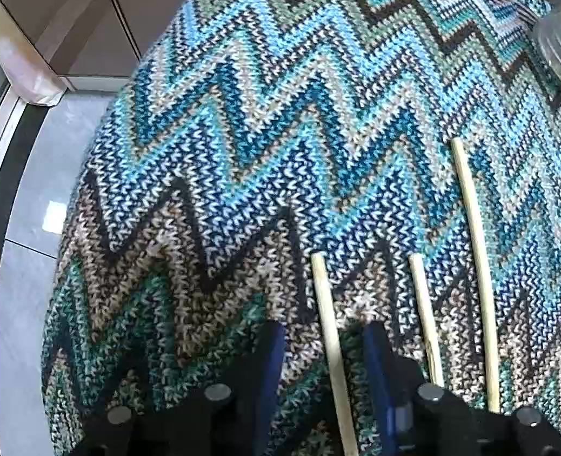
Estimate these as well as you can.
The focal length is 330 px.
### For the log: distance between the point at (302,225) and the point at (124,40), in inches? Use a full sentence.
The distance from the point at (302,225) to the point at (124,40) is 20.3 in.

### Find the distance between the point at (89,228) and the camera. (in inches) Use a full sentence.
In camera coordinates, the point at (89,228) has a depth of 4.9 in.

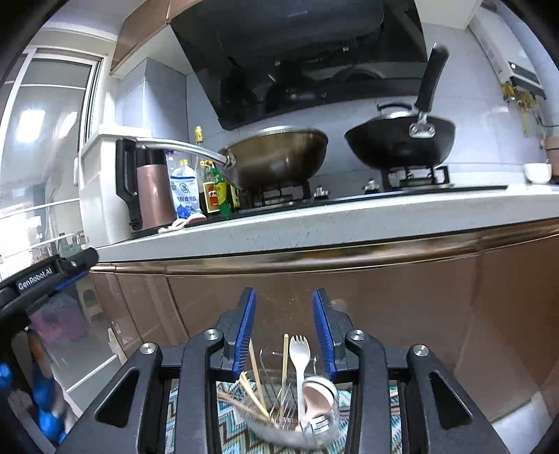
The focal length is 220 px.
### For the log: distance between the point at (204,414) and the point at (432,234), in inches? Use a full sentence.
The distance from the point at (204,414) to the point at (432,234) is 11.3 in.

### Find the distance between the point at (432,234) and the camera. (in inches) Use a full sentence.
In camera coordinates, the point at (432,234) has a depth of 9.0 in.

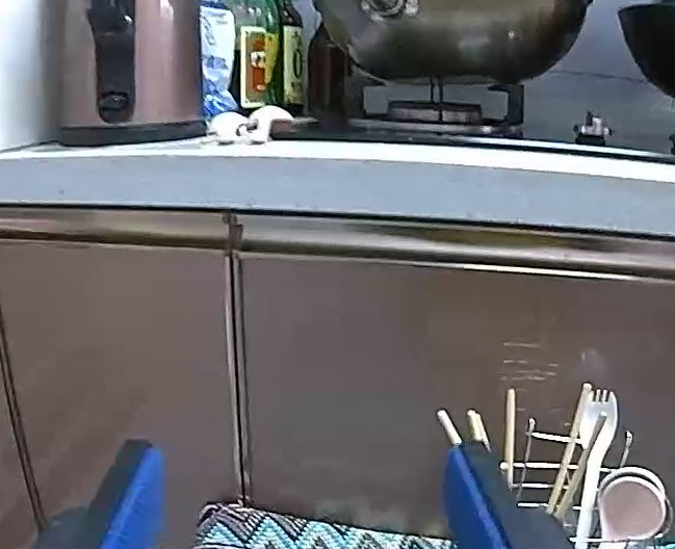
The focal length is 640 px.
### For the log: distance between the point at (482,119) and the point at (197,353), in inches? Use a full sentence.
The distance from the point at (482,119) to the point at (197,353) is 17.1 in.

### Find the distance between the point at (1,487) and the camera. (in inches) Use a full sentence.
In camera coordinates, the point at (1,487) has a depth of 25.4 in.

